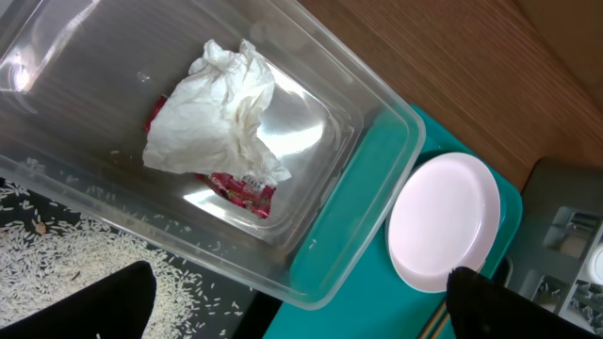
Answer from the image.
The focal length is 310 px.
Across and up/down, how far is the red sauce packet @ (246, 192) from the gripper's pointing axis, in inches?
Left: 2.0 in; down: 2.6 in
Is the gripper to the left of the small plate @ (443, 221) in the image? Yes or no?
Yes
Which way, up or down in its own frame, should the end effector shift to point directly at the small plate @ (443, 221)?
Down
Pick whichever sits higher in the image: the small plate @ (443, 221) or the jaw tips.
The small plate @ (443, 221)
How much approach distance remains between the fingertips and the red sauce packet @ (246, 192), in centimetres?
Approx. 16.7 cm
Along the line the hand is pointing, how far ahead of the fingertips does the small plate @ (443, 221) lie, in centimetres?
Approx. 27.3 cm
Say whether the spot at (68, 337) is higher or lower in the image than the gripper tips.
Lower
